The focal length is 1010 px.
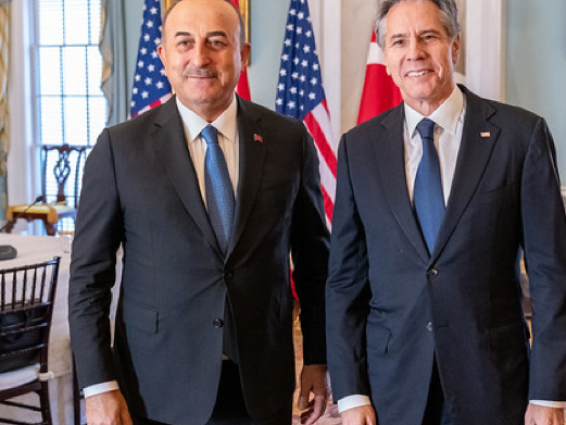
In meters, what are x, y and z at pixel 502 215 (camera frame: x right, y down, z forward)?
(0.46, 0.01, 2.10)

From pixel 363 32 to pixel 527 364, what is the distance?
646cm

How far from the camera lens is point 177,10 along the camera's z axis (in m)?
2.28

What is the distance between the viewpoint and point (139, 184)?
7.49 ft

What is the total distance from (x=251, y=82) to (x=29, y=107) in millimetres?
2589

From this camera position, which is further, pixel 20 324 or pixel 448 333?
pixel 20 324

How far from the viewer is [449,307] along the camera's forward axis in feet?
6.92

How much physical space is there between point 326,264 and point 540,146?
621 millimetres

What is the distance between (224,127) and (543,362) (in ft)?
2.92

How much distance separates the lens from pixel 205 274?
2.26 meters

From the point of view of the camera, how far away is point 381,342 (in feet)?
7.25

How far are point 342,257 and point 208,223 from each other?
31cm

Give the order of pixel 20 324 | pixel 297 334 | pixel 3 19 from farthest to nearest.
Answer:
pixel 3 19
pixel 297 334
pixel 20 324

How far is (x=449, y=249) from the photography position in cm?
209

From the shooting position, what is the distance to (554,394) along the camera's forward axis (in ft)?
6.78

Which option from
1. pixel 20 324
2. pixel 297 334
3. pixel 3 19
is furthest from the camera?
pixel 3 19

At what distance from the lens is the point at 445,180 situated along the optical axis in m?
2.16

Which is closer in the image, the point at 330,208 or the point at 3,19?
the point at 330,208

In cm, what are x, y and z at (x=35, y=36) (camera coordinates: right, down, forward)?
(-249, -177, 1023)

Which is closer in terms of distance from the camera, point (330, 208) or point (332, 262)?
point (332, 262)

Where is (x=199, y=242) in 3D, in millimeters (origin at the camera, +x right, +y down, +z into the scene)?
(-186, 68, 2256)

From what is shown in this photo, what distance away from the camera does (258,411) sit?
2.28 metres

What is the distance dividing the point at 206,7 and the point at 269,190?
44 cm
